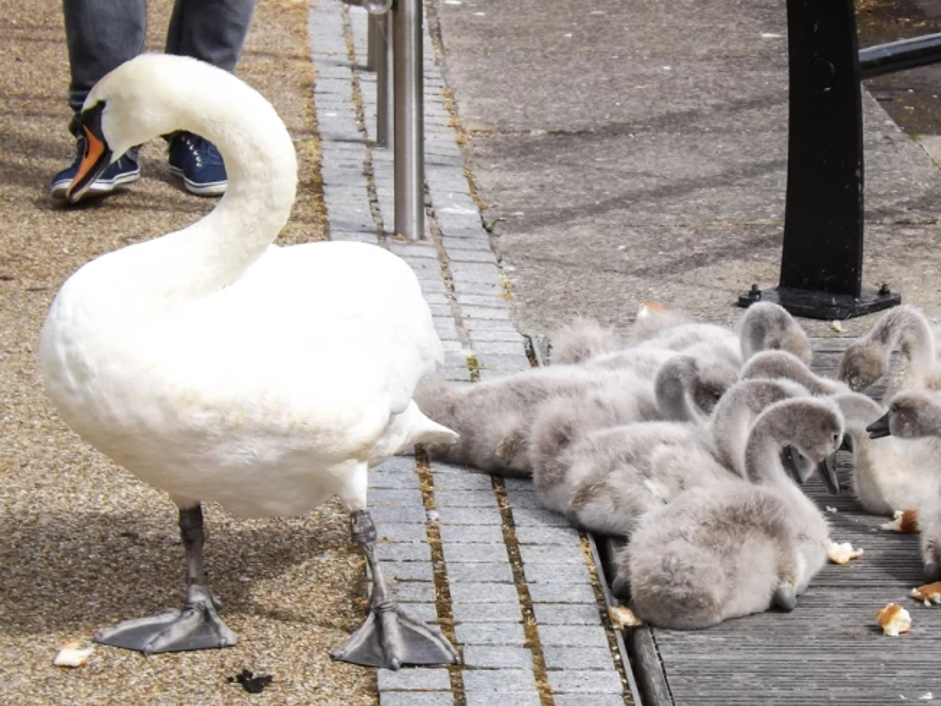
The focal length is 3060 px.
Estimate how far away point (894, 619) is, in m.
7.672
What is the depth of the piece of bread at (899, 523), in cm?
876.6
